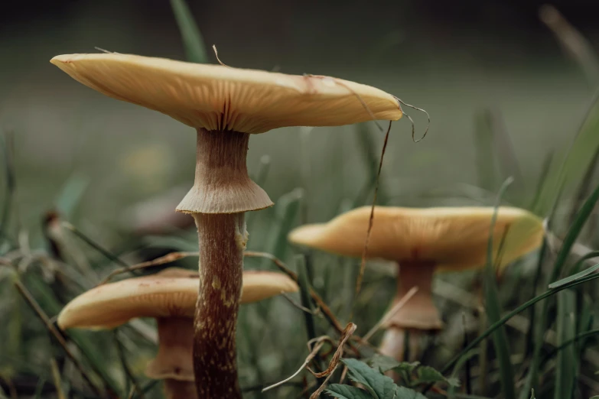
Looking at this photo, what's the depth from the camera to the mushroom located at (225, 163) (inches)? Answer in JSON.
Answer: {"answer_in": 7.6}
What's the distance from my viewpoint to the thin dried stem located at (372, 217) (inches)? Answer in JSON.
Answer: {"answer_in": 8.2}
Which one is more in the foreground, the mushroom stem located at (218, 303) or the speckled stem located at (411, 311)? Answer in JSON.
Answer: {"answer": "mushroom stem"}
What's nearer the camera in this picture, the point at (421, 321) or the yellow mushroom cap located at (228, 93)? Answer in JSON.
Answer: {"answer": "yellow mushroom cap located at (228, 93)"}
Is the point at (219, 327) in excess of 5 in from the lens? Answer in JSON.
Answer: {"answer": true}
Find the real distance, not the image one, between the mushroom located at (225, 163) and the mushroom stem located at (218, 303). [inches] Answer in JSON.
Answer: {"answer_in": 1.3}
